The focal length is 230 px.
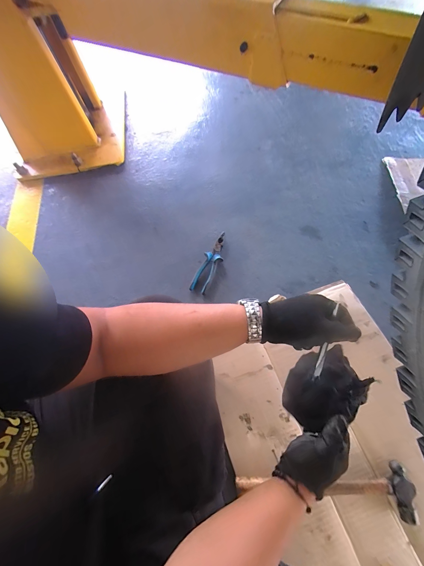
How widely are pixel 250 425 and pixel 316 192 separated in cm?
71.2

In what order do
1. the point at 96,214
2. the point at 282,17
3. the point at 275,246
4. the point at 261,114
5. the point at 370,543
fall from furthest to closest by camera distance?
the point at 261,114, the point at 96,214, the point at 275,246, the point at 370,543, the point at 282,17

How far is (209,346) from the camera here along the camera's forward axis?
319mm

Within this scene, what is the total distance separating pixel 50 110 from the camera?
0.926 metres

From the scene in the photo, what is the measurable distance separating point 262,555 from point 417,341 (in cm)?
32.0

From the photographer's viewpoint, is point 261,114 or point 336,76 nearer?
point 336,76

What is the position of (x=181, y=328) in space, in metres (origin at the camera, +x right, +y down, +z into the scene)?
(-0.041, 0.062, 0.310)

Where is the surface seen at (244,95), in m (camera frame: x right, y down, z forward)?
(0.135, -0.778, 0.954)

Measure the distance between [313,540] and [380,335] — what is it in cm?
43.3

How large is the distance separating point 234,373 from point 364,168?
786 millimetres

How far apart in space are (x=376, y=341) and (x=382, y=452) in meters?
0.226

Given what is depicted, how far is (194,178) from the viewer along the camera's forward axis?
804 millimetres

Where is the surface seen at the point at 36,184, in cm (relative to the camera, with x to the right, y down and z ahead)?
(-64.9, -36.4, 84.9)

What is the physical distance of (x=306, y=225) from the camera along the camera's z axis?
2.357 ft

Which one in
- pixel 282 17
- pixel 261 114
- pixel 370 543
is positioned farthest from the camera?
pixel 261 114

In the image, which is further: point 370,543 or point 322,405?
point 370,543

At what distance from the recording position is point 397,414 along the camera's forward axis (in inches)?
19.29

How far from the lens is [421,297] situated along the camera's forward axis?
0.256 m

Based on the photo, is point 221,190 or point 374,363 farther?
point 221,190

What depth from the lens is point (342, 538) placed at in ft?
1.416

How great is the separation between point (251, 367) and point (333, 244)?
433mm

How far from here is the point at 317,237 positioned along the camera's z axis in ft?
2.294

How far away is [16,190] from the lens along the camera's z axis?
829 mm
